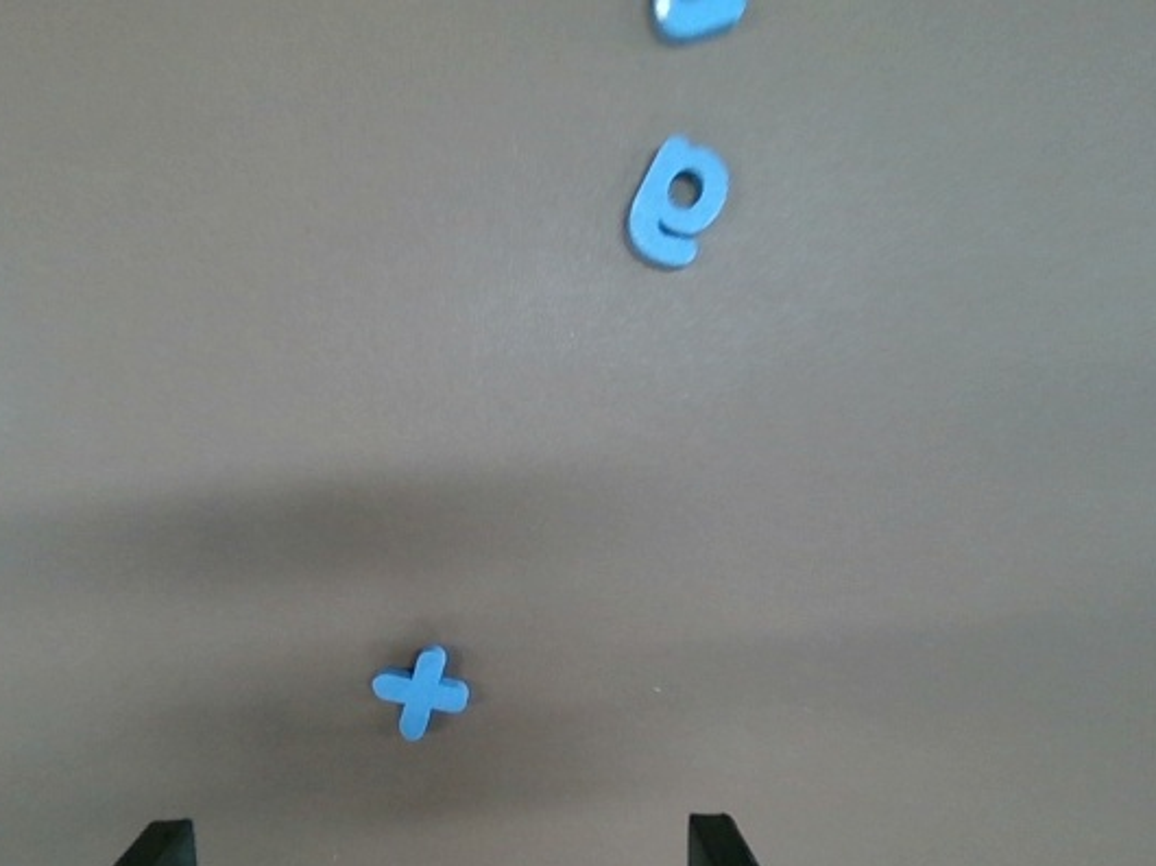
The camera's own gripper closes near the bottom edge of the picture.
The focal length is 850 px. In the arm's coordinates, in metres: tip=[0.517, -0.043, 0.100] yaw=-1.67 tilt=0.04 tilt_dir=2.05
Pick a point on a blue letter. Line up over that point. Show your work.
Blue letter: at (664, 227)
Where the gripper would land: (471, 666)
Offset right in the image: about 0.059 m
Offset up in the image: about 0.135 m
Image right, in the arm's axes = (cos(yaw), sin(yaw)) = (cos(-1.67), sin(-1.67)) = (-0.099, -0.995)
Image up, in the arm's axes = (-sin(yaw), cos(yaw)) = (0.995, -0.099)
Move = offset right * image right + offset up * image up = 0.059 * (-0.099, -0.995) + 0.135 * (0.995, -0.099) = (0.128, -0.072) m
Goal = tip + move = (0.517, -0.043) + (0.128, -0.072) = (0.645, -0.115) m
Distance to move = sqrt(0.128^2 + (-0.072)^2) = 0.147 m
Lined up to begin with (within 0.02 m)? 0.147 >= 0.02, so no
